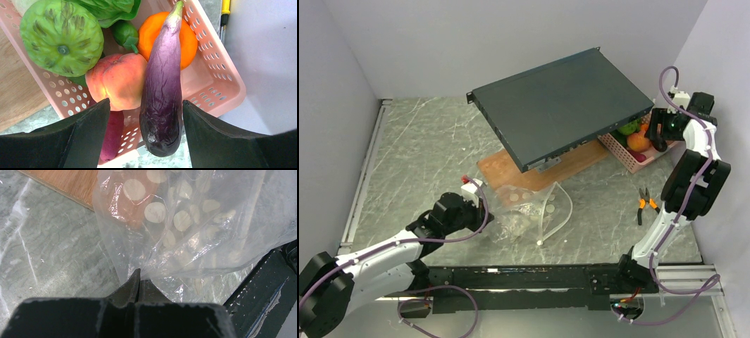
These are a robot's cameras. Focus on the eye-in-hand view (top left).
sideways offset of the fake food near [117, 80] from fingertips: 0.03m to the left.
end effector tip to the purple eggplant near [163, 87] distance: 0.02m.
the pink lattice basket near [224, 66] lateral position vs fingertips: 0.09m to the right.
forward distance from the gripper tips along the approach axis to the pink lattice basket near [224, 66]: 0.04m.
